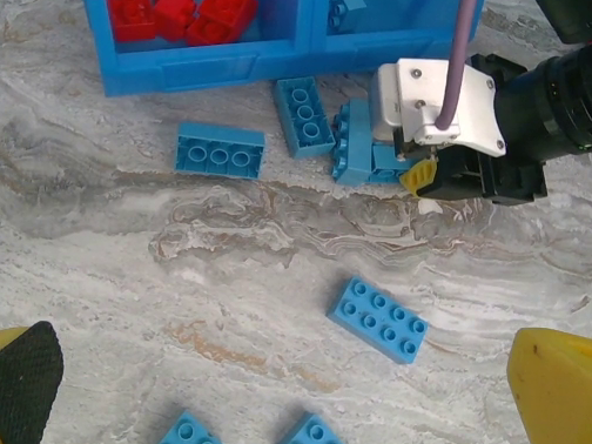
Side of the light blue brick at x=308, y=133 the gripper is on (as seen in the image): left
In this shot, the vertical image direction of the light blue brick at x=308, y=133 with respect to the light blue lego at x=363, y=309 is up.
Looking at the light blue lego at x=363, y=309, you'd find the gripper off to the left in this shot.
